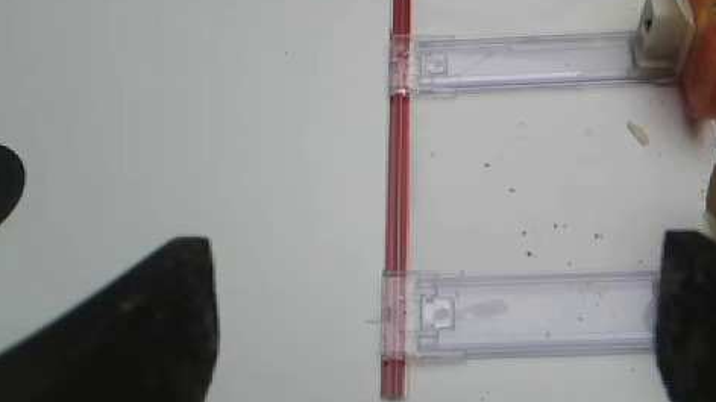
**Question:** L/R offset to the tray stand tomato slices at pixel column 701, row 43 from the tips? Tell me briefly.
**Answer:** Approximately 13 centimetres right.

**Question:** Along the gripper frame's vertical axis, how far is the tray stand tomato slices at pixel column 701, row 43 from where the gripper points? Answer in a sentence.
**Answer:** Go 3 centimetres down.

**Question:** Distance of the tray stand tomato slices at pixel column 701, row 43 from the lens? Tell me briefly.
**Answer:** 35 centimetres or so.

